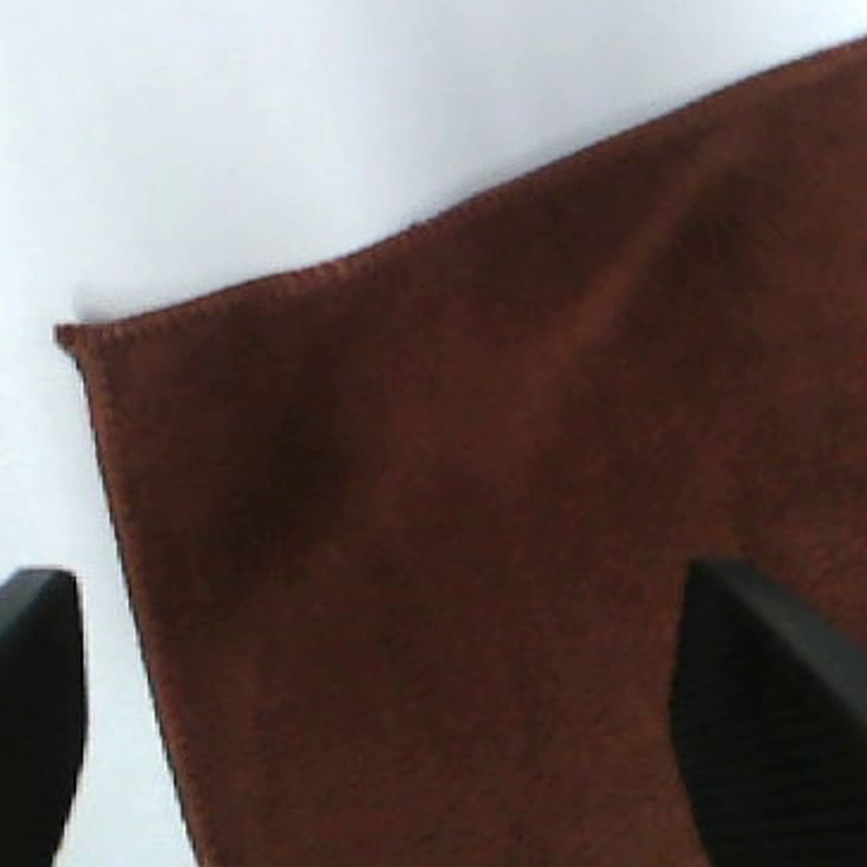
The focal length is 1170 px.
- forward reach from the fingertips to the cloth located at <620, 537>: 9.3 cm
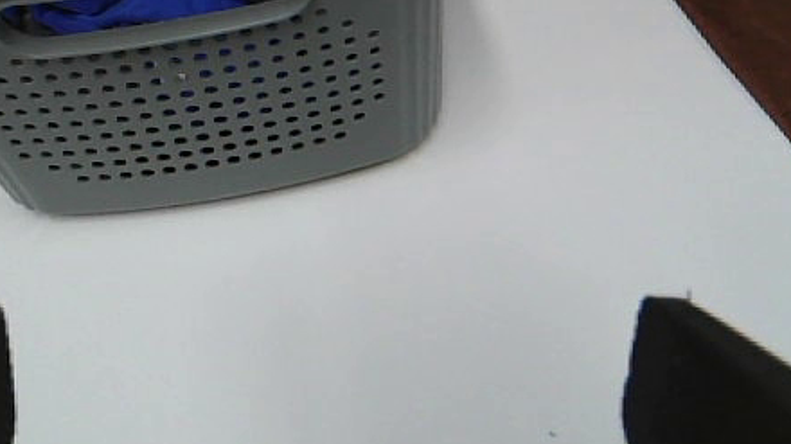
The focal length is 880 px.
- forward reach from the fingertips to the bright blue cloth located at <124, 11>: 27.6 cm
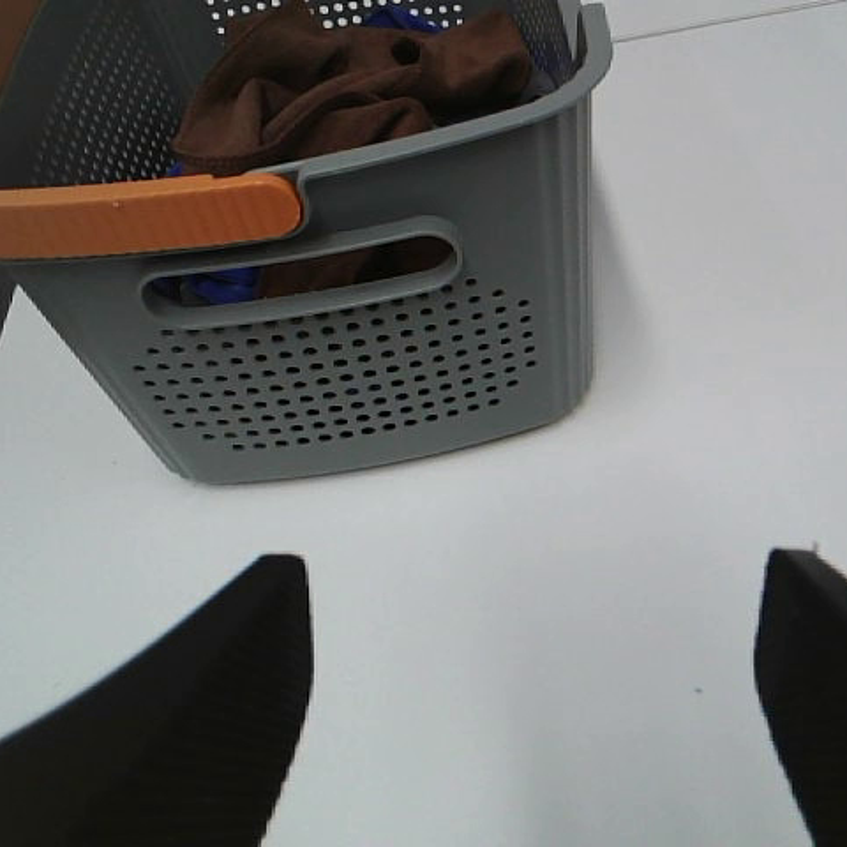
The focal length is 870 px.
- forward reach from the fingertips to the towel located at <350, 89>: 34.4 cm
